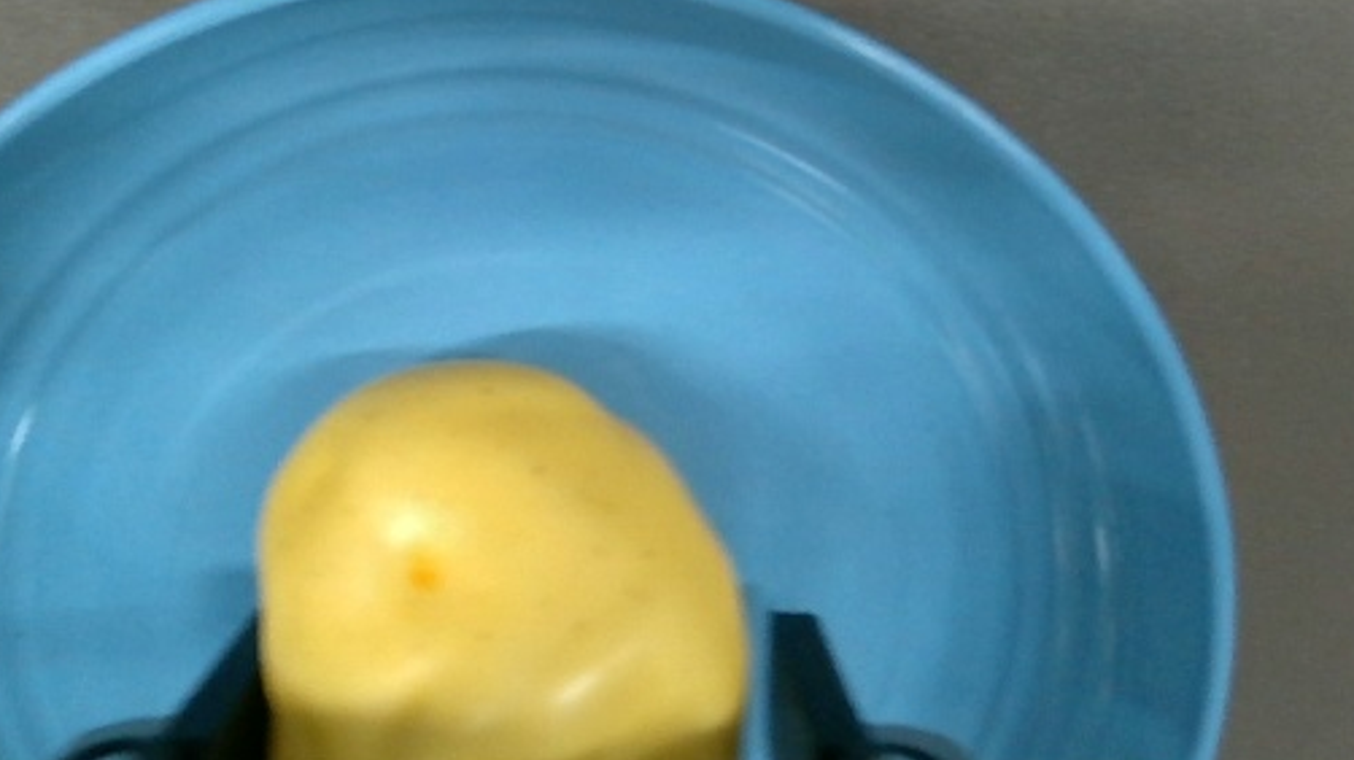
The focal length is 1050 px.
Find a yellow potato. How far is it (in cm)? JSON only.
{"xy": [503, 621], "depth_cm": 11.2}
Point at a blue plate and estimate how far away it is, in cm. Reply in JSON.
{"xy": [640, 179], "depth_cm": 14.3}
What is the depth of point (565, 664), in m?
0.11
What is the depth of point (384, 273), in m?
0.14
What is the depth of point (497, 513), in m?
0.12
